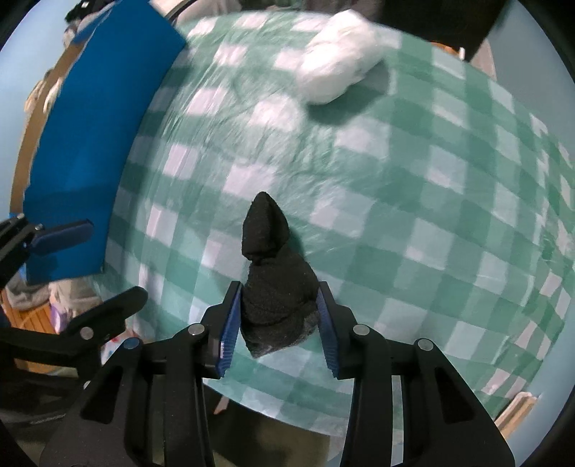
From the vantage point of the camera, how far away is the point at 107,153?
0.166 meters

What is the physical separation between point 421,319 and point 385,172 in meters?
0.111

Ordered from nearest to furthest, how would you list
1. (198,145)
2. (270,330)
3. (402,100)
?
(270,330) < (402,100) < (198,145)

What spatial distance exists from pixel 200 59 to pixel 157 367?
26.3 cm

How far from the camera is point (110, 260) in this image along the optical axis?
7.90 inches

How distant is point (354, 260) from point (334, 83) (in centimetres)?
11.9

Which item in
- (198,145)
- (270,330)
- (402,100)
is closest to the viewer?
(270,330)

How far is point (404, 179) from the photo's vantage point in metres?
0.134

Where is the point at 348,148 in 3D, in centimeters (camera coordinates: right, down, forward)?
(4.9, -5.9, 14.3)

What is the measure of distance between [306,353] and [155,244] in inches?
6.27

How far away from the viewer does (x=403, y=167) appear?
0.133m

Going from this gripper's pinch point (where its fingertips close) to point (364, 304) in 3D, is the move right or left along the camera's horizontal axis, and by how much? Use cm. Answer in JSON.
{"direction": "right", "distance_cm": 5.9}

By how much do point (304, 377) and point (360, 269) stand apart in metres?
0.097

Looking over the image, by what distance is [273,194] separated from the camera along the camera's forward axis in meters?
0.156

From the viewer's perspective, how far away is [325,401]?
14.5cm

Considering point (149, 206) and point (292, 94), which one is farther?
point (149, 206)

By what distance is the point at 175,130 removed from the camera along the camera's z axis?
0.177 m

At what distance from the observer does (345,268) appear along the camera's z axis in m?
0.144

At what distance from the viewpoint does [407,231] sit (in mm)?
134

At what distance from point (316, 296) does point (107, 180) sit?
0.229m

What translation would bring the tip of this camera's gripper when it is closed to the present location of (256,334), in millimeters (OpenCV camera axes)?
(-12, 17, -22)

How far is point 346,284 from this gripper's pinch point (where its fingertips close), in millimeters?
48

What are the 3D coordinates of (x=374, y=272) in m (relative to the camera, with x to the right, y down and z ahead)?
(0.065, 0.027, 0.139)

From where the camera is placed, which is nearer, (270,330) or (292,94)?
(270,330)

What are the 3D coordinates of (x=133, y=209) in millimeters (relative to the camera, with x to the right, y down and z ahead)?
(-145, -24, 189)

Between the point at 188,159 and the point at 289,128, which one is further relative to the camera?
the point at 188,159

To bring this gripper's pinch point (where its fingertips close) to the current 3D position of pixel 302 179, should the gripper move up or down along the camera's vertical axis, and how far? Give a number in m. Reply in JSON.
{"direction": "up", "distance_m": 0.074}
